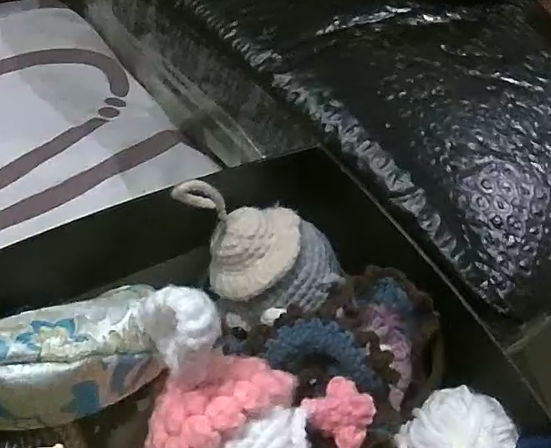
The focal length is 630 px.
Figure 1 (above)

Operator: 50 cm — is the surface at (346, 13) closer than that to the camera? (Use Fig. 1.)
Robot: Yes.
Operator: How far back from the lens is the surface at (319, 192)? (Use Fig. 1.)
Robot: 26.5 cm.
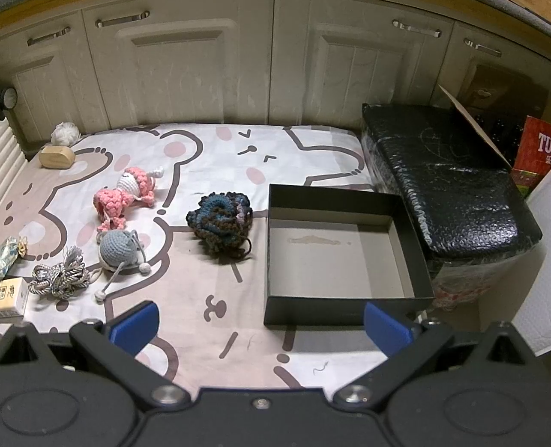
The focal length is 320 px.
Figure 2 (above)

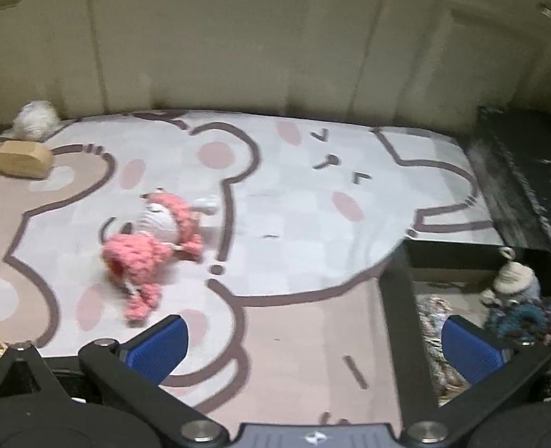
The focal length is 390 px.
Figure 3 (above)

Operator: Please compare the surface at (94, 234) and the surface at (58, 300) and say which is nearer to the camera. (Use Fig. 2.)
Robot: The surface at (58, 300).
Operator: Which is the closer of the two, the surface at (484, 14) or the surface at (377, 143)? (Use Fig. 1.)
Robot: The surface at (377, 143).
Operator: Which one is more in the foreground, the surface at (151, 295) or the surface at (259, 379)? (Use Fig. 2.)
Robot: The surface at (259, 379).
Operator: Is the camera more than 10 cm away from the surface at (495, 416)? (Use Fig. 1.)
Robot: Yes.
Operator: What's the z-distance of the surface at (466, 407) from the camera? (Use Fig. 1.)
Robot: 20.9 cm.
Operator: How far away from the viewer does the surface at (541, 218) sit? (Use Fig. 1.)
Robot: 26.6 cm.
